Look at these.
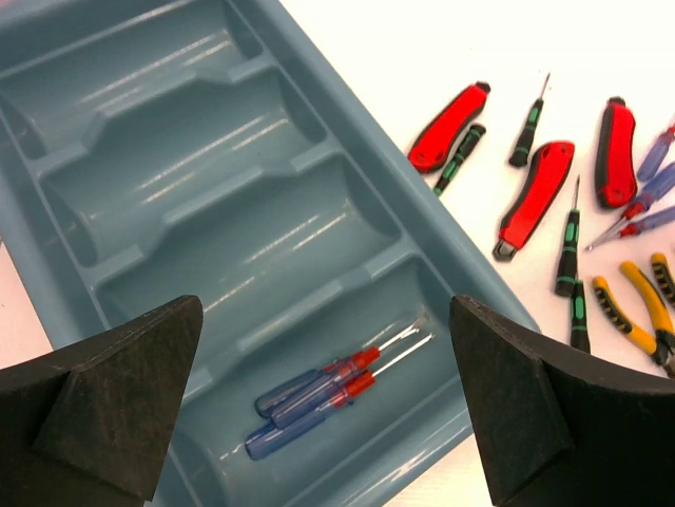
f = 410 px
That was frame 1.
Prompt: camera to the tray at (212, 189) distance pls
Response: 33.5 centimeters

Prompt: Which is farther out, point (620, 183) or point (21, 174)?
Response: point (620, 183)

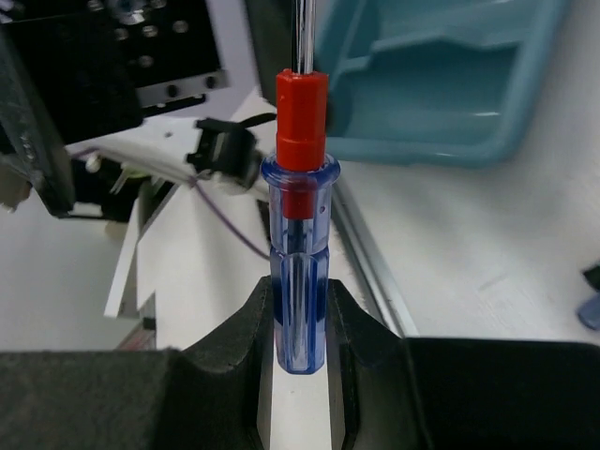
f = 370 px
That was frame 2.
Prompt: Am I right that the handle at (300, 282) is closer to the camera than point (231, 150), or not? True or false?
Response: true

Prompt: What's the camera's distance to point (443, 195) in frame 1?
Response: 43.6 centimeters

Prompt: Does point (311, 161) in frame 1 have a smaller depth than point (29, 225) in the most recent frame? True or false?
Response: true

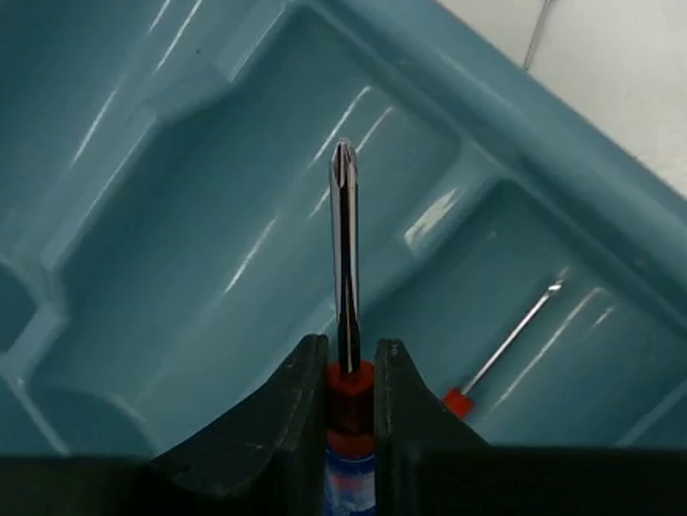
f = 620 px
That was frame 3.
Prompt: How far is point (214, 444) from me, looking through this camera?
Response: 8.3 centimeters

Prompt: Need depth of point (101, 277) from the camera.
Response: 30.8 centimeters

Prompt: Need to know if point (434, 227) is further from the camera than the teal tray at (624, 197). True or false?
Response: true

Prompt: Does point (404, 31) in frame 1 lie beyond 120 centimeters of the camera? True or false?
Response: false

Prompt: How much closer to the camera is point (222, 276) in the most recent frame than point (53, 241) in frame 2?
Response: 177.2 centimeters

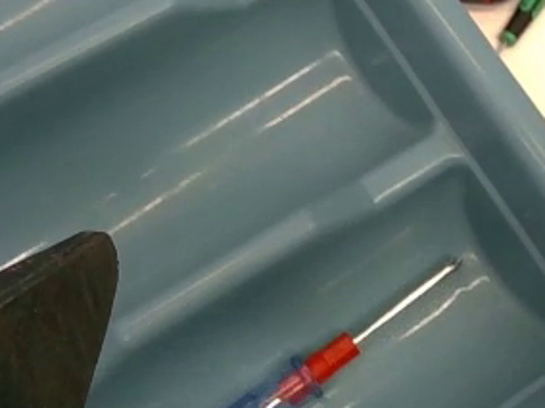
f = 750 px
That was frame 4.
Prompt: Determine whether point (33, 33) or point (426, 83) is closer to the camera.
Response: point (426, 83)

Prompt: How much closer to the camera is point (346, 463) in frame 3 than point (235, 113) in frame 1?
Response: 28.7 centimeters

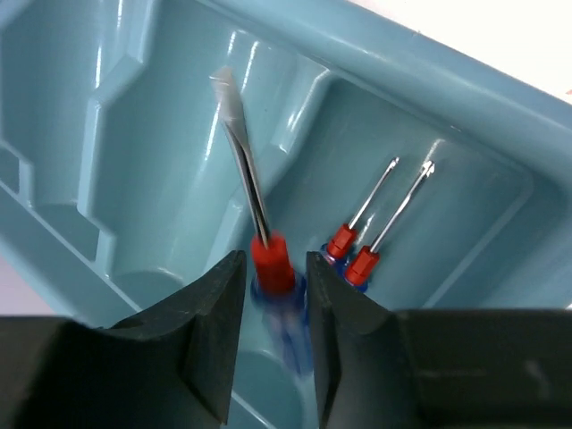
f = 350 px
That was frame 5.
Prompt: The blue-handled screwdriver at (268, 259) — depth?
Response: 14.9 centimeters

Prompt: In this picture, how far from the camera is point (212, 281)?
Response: 10.5 centimeters

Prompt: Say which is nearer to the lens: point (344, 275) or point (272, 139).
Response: point (272, 139)

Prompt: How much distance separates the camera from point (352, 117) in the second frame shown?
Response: 50.6 centimeters

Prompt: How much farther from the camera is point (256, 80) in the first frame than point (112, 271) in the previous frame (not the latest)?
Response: 25.3 centimeters

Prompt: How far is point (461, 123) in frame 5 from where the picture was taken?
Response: 11.9 centimeters

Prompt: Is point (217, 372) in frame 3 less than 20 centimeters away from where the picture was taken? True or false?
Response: false

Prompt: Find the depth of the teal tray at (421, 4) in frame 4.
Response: 31.6 centimeters

